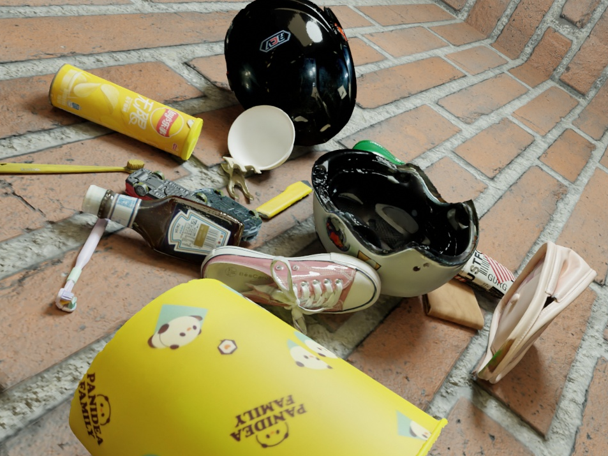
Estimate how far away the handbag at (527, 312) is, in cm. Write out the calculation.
Edge pixels: (581, 257), (473, 373)
Real span across the line of sight: about 23.9 cm
Span in pixels = sqrt((581 - 473)^2 + (373 - 257)^2) = 158 px
Focal length: about 590 px
Distance from the camera = focal length * real span / span in pixels = 590 * 23.9 / 158 = 89.2 cm
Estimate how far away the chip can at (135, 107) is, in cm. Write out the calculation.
Edge pixels: (51, 81), (196, 143)
Real span across the line of sight: about 24.6 cm
Span in pixels = sqrt((196 - 51)^2 + (143 - 81)^2) = 158 px
Distance from the camera = focal length * real span / span in pixels = 590 * 24.6 / 158 = 91.9 cm
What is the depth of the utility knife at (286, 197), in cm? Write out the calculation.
Edge pixels: (259, 215), (309, 183)
Real span across the line of sight: about 9.9 cm
Span in pixels = sqrt((309 - 259)^2 + (215 - 183)^2) = 59 px
Distance from the camera = focal length * real span / span in pixels = 590 * 9.9 / 59 = 99.0 cm
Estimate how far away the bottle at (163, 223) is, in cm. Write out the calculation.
Edge pixels: (83, 198), (238, 245)
Real span across the line of sight: about 21.2 cm
Span in pixels = sqrt((238 - 83)^2 + (245 - 198)^2) = 162 px
Distance from the camera = focal length * real span / span in pixels = 590 * 21.2 / 162 = 77.2 cm
